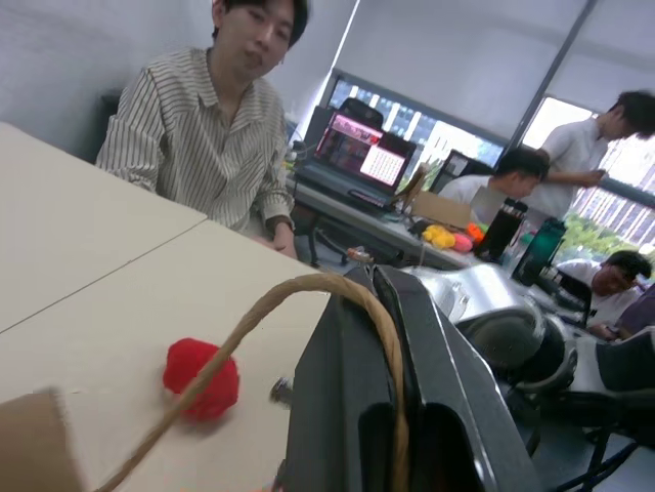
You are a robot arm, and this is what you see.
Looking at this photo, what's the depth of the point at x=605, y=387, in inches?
12.9
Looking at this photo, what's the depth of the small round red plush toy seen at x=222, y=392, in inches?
12.5
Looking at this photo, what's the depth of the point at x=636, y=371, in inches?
12.5
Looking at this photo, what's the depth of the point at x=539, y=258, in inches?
44.6
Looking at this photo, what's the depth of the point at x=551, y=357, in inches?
12.8
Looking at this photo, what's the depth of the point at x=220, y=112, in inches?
35.3
